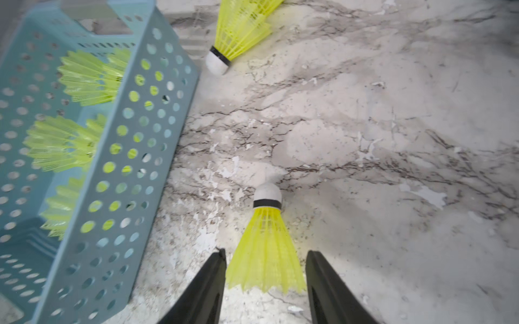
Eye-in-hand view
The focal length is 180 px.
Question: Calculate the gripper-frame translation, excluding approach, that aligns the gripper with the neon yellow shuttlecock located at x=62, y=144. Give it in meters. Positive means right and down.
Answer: [-0.231, -0.010]

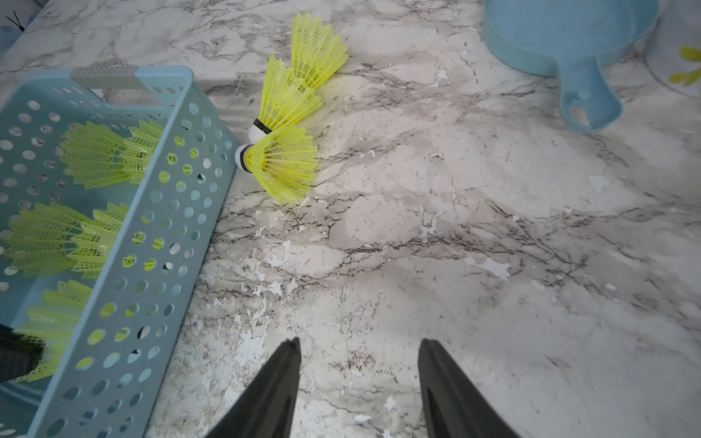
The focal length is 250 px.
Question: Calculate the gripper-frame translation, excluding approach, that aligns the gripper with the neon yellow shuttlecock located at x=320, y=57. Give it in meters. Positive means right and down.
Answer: [-0.035, -0.112]

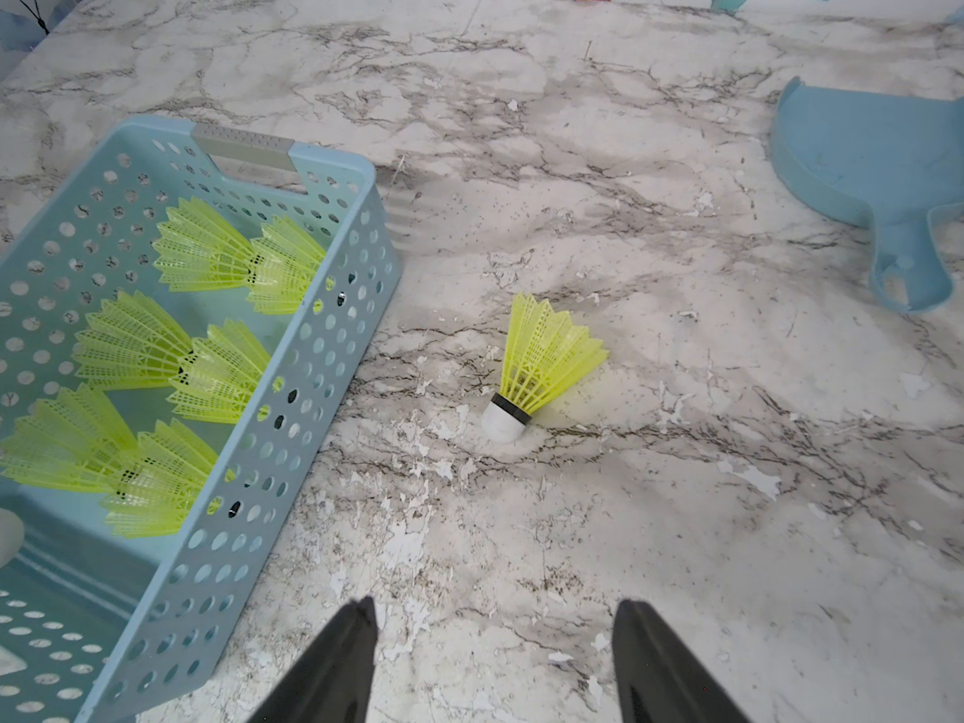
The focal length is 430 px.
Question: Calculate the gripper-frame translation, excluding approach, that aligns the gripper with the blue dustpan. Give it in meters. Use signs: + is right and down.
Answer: [0.282, -0.082]

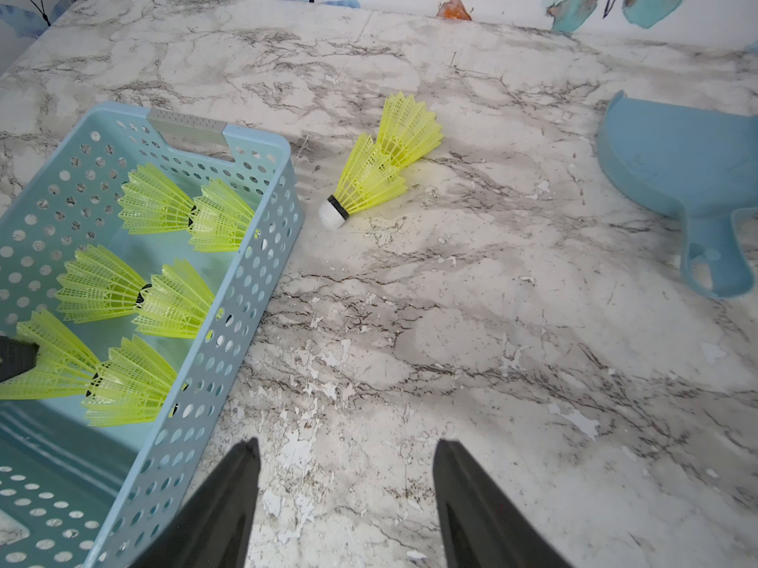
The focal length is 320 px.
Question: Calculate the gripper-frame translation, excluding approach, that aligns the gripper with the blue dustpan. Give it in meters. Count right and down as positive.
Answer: [0.314, -0.049]

